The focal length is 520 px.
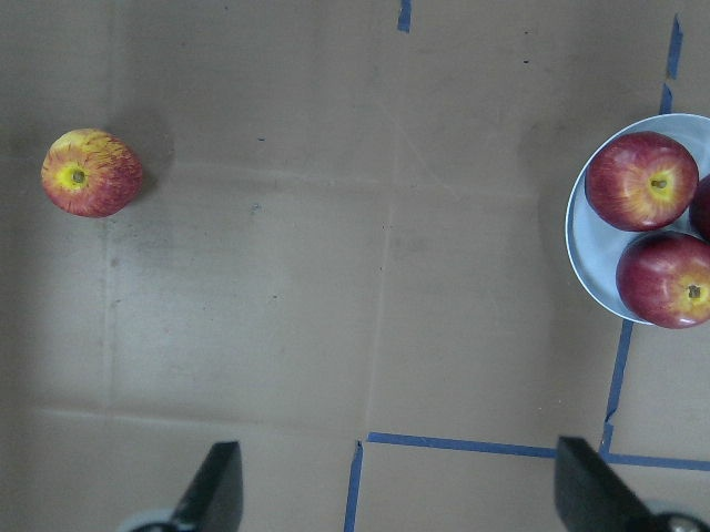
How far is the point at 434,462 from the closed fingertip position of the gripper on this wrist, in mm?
370

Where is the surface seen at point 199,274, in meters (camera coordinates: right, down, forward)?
(-0.145, 0.008, 0.473)

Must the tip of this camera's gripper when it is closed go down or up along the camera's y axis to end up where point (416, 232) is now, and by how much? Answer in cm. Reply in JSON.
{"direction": "up", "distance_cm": 8.8}

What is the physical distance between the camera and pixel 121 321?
1.572ft

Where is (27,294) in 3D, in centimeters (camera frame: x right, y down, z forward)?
(-30.5, 2.6, 47.6)

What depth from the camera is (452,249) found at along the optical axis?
1.543 ft

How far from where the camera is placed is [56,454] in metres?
0.50

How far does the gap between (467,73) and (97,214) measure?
332 mm

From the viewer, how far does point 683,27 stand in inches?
17.41

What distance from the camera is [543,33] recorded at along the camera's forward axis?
443mm

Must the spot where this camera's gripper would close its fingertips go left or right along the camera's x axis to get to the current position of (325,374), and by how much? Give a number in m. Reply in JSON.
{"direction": "left", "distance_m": 0.042}

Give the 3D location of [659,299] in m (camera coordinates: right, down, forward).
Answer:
(0.243, 0.027, 0.414)

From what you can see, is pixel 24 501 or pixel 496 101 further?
pixel 24 501

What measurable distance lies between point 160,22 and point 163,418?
0.36 metres

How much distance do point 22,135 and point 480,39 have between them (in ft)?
1.35

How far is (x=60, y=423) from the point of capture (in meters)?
0.49

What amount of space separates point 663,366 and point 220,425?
425mm

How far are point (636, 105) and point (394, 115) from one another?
0.697 feet

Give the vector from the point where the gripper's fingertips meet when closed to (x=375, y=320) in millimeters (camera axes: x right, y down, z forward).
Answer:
(5, -7, 319)

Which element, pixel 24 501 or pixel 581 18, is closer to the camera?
pixel 581 18

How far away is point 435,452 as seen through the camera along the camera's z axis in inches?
19.62

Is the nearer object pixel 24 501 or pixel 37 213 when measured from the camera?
pixel 37 213

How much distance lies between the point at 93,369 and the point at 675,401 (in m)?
0.55

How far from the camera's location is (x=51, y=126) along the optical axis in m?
0.45

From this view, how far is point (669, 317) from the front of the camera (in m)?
0.41
